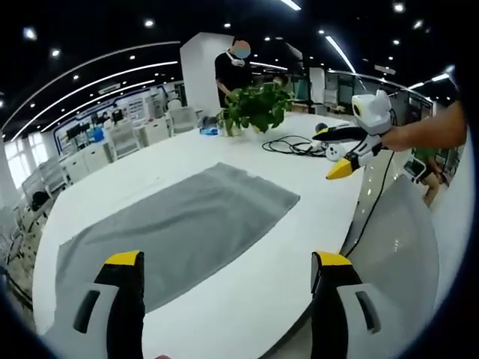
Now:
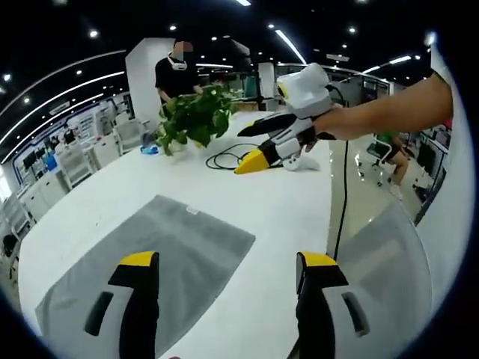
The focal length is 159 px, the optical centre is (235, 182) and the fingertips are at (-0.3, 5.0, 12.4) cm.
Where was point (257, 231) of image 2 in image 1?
[302, 193]
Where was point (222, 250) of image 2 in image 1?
[273, 202]
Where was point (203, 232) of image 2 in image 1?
[259, 189]
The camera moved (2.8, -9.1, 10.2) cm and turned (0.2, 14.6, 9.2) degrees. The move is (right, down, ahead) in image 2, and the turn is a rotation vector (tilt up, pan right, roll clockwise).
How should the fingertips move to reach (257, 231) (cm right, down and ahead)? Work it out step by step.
Same point in image 1: (302, 193)
Lens distortion: small
Without the rotation = (302, 193) rotated by (-0.2, -14.6, -9.2) degrees = (259, 186)
Shift in y = 186 - 231 = -45 px
Pixels from centre = 186 - 182 = 4 px
Depth = (focal length * move down - pixels from centre * move ahead) / shift = (159 * (-9.1) - 4 * 10.2) / (-45) = (-1446.9 - 40.8) / (-45) = -1487.7 / (-45) = 33.1 cm
Right of the camera ≈ 4.7 cm
Down from the camera ≈ 10.5 cm
From the fingertips = (right, down, depth) - fingertips = (4.7, 10.5, 33.1) - (-0.3, 5.0, 12.4) = (5.0, 5.5, 20.7) cm
Would the fingertips close on that exact spot? no
